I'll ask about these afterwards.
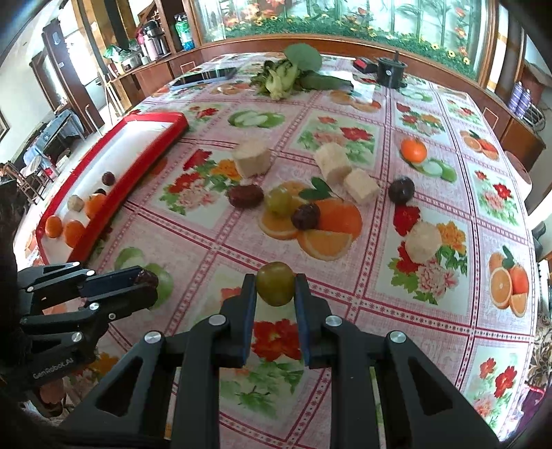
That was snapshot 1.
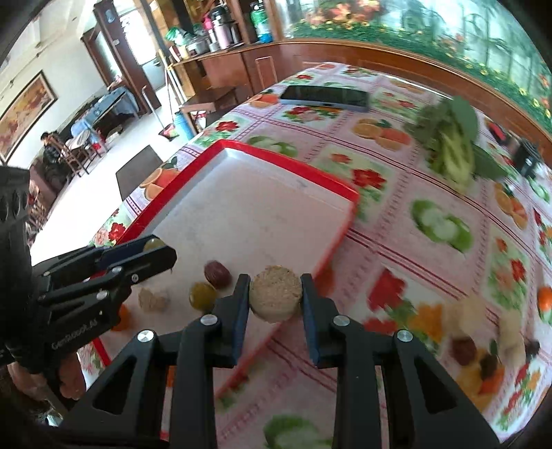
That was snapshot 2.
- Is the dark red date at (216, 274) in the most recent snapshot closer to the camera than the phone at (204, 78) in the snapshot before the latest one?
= yes
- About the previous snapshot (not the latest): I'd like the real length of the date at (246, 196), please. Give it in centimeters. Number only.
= 3.2
